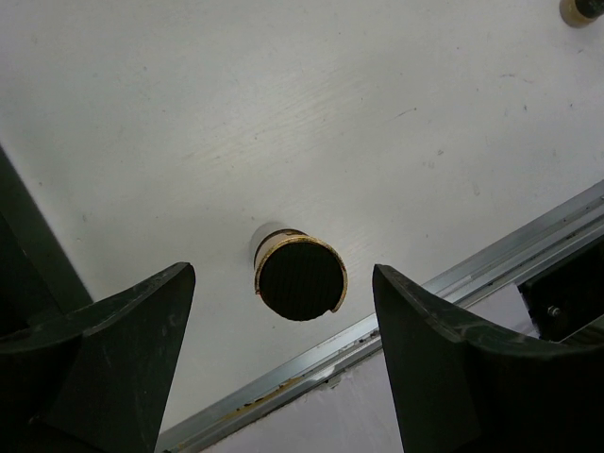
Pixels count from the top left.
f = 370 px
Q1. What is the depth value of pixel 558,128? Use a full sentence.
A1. Seen from the camera, pixel 558,128 lies at a depth of 37.0 centimeters.

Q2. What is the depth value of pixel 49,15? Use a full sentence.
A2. Seen from the camera, pixel 49,15 lies at a depth of 30.4 centimeters.

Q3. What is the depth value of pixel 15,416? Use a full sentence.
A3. Seen from the camera, pixel 15,416 lies at a depth of 6.0 centimeters.

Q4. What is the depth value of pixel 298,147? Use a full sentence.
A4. Seen from the camera, pixel 298,147 lies at a depth of 33.8 centimeters.

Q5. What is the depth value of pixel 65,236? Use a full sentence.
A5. Seen from the camera, pixel 65,236 lies at a depth of 31.6 centimeters.

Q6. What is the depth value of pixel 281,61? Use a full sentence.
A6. Seen from the camera, pixel 281,61 lies at a depth of 33.1 centimeters.

